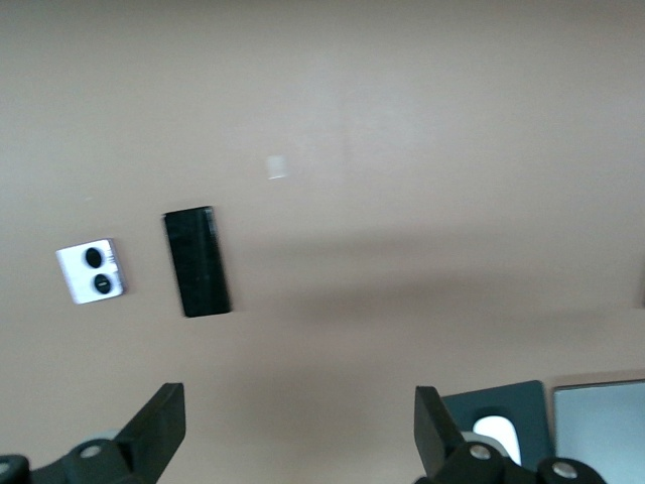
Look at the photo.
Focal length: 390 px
What depth would a depth sensor at the camera report for point <129, 167>?
Answer: approx. 0.55 metres
What's the length of the vector from the long black slab phone at <197, 263> to point <70, 249>?
Answer: approx. 0.19 metres
I want the depth gap: how far behind point <440, 101> is point <399, 461>?
Answer: approx. 0.10 metres
depth of the lavender-white flip phone at <91, 272>
Answer: approx. 0.57 metres
distance from camera to the long black slab phone at <197, 263>?
Answer: approx. 0.56 metres
Tell me the distance from the viewpoint to point <149, 215>.
Answer: approx. 0.56 metres
